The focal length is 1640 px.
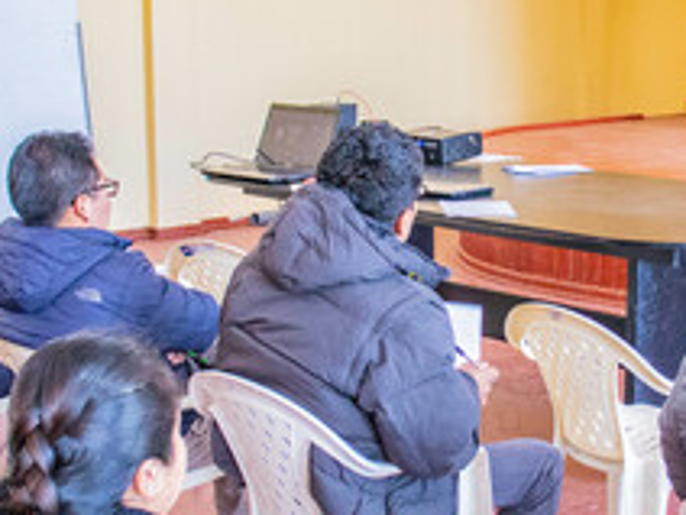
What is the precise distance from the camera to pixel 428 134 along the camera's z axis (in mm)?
6088

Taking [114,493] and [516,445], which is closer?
[114,493]

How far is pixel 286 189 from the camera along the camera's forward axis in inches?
226

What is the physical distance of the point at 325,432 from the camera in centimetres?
308

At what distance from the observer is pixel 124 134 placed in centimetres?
909

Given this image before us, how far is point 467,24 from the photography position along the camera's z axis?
442 inches

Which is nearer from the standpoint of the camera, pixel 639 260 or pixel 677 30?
pixel 639 260

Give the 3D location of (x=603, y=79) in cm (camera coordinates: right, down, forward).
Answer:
(201, -137, 1253)

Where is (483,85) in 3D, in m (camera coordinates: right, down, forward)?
(0.99, -1.21, 11.49)

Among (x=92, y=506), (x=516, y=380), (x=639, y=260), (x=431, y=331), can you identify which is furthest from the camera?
(x=516, y=380)

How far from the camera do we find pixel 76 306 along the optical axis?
3832 millimetres

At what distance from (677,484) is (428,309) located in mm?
655

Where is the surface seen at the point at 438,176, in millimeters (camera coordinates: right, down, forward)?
(330, -278, 5611)

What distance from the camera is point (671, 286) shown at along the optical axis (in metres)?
5.17

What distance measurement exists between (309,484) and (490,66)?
860 cm

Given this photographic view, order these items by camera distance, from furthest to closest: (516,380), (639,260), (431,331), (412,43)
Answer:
(412,43) > (516,380) > (639,260) > (431,331)

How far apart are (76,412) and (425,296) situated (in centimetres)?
152

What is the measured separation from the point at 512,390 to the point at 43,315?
2.51 m

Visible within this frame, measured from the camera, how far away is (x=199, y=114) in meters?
9.43

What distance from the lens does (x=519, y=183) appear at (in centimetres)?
585

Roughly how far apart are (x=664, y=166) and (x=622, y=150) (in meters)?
0.99

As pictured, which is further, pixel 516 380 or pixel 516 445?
pixel 516 380

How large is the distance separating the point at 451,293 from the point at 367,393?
9.34ft
